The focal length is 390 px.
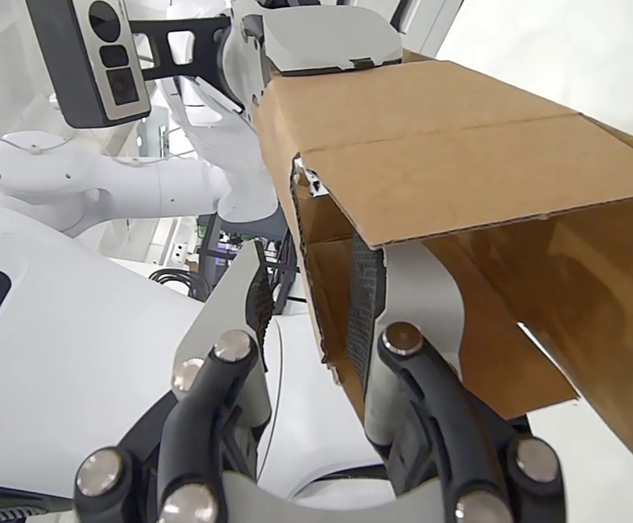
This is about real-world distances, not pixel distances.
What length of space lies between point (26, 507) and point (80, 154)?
1.278 feet

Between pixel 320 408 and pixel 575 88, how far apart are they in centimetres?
39.4

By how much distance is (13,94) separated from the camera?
499.8cm

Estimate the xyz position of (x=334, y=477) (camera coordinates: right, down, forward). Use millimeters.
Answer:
(15, 225, 405)

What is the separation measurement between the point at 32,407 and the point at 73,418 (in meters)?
0.032

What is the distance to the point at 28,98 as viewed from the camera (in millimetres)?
5286

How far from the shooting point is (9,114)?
16.416 feet

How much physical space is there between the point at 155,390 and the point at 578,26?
0.526 meters

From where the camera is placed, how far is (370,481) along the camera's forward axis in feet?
1.348

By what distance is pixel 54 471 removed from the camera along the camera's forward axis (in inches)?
12.60

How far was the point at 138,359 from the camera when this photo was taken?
1.223ft

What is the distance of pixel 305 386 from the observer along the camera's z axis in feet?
1.320

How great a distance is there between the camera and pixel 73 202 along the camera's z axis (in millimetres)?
514

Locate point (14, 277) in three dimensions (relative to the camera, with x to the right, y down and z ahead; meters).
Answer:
(-0.263, 0.015, 0.347)

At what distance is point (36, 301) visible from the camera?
0.349 metres

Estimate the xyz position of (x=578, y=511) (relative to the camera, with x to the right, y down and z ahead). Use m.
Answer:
(0.187, 0.181, 0.260)
